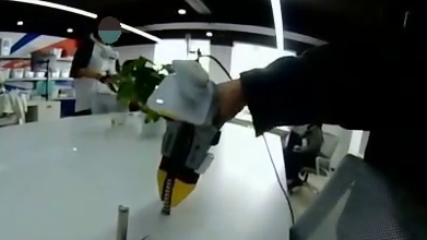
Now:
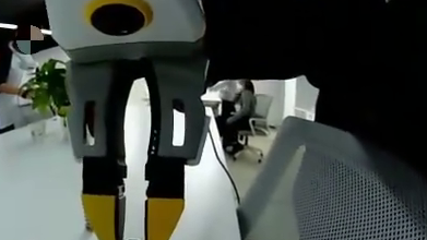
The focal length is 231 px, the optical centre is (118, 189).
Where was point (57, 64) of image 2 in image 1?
[147, 63]
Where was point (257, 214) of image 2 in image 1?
[306, 236]
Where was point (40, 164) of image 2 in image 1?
[118, 151]
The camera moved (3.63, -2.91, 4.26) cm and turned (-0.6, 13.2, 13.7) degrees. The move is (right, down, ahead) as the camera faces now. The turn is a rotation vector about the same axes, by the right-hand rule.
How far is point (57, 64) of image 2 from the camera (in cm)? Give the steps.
In image 1: (147, 63)
Lens distortion: too large to triangulate
Estimated depth ≈ 73.7 cm
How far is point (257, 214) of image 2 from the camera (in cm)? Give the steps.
In image 1: (306, 236)
Lens distortion: too large to triangulate
Estimated depth ≈ 27.5 cm
